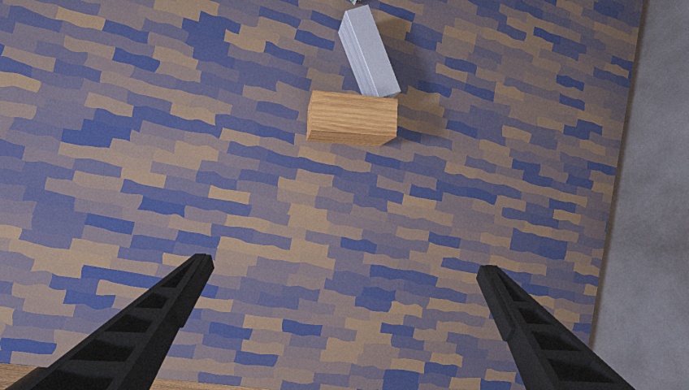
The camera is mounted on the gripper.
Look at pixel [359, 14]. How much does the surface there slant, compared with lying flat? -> roughly 0 degrees
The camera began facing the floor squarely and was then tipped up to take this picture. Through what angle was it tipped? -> roughly 11 degrees
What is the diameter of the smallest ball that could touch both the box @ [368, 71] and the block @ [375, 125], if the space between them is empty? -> roughly 0.004 m
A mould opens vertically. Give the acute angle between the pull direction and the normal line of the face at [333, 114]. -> roughly 0 degrees
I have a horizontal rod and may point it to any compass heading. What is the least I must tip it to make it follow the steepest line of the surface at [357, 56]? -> roughly 89 degrees
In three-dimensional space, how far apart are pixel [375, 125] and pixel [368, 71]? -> roughly 0.075 m
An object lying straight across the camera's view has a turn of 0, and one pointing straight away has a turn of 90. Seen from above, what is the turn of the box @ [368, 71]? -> roughly 68 degrees
